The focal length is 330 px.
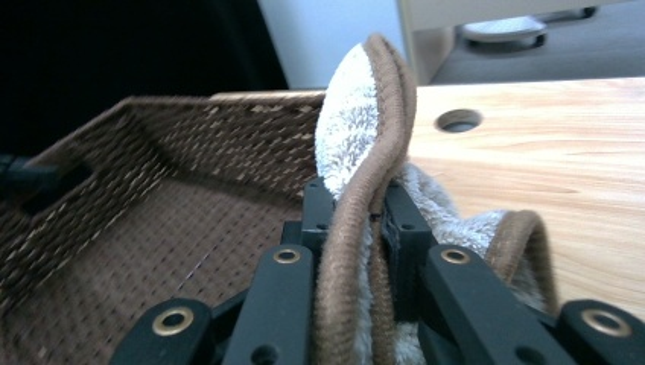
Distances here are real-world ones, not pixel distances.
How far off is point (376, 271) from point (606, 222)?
0.789 ft

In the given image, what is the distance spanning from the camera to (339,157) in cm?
11.1

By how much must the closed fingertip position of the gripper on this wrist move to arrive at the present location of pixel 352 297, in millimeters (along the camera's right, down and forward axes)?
(-2, 18, -43)

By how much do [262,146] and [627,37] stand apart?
76.61 inches

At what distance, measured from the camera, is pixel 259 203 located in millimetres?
352

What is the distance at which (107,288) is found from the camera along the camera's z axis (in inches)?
12.91

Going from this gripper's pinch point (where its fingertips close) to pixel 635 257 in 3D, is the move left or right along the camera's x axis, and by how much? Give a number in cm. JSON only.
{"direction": "right", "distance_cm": 19.0}

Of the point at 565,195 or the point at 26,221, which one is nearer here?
the point at 565,195

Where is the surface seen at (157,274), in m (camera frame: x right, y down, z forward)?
(-0.159, 0.090, 0.319)

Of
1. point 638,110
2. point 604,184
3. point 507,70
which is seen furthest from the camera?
point 507,70

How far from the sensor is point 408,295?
80 millimetres

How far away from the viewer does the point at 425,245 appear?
3.07 inches

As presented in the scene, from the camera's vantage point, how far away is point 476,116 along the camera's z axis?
37.3 cm

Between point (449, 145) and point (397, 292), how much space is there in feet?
0.983

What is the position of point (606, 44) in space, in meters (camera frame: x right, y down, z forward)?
(1.290, -0.623, 1.492)

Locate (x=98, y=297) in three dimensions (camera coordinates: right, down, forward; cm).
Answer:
(-22.0, 11.3, 32.2)

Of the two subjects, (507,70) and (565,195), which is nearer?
(565,195)

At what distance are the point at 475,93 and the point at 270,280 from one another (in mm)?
418

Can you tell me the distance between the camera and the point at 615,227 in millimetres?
227

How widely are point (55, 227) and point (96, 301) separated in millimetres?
119

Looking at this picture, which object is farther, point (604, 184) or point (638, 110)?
point (638, 110)

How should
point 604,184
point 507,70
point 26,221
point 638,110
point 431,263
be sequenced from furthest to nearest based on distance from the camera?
point 507,70
point 26,221
point 638,110
point 604,184
point 431,263

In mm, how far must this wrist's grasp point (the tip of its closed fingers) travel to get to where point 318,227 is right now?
31

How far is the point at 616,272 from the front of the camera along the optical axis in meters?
0.205

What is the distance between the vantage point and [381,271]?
8.2 cm

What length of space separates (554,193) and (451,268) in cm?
25.5

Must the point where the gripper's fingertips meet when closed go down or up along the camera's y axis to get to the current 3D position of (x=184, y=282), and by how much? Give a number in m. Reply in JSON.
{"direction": "down", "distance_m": 0.085}
